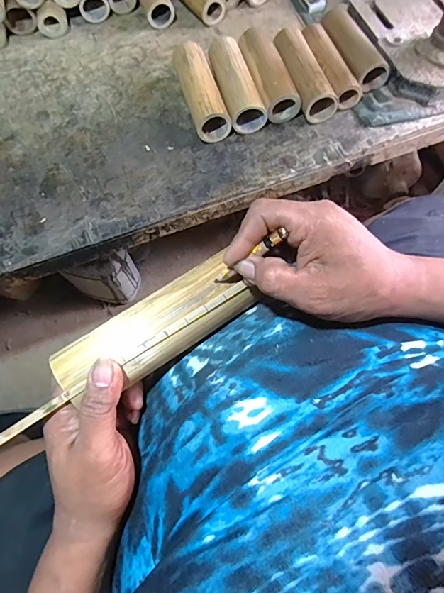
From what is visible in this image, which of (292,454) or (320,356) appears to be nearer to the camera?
(292,454)

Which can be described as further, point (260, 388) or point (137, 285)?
point (137, 285)

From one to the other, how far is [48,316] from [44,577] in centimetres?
93.6

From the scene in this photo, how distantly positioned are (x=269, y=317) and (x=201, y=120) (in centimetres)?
41.7

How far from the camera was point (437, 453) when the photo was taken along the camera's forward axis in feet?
0.671

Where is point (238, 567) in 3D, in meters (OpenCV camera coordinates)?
(0.008, 0.135, 0.206)

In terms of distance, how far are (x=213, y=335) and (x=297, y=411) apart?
0.314 feet

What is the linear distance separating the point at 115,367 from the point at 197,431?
72 mm

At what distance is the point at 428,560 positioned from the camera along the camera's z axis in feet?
0.565

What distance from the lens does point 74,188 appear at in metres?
0.627

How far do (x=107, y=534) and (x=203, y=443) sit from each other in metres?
0.092

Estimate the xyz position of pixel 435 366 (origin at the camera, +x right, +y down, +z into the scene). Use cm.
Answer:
(13.4, 4.4, 25.3)

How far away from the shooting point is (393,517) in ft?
0.624

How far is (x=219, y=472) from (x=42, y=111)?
691 millimetres

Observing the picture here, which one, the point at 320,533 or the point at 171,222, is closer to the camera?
the point at 320,533

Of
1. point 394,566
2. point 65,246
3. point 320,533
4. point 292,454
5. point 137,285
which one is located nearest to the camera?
point 394,566

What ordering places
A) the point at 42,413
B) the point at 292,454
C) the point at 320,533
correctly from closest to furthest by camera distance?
the point at 320,533 → the point at 292,454 → the point at 42,413

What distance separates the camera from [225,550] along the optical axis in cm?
21.9

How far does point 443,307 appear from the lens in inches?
11.00

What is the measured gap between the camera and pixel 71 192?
624 millimetres

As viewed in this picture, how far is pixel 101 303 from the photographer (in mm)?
1117

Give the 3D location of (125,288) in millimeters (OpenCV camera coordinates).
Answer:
(-246, -22, 1019)

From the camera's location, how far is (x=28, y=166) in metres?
0.648
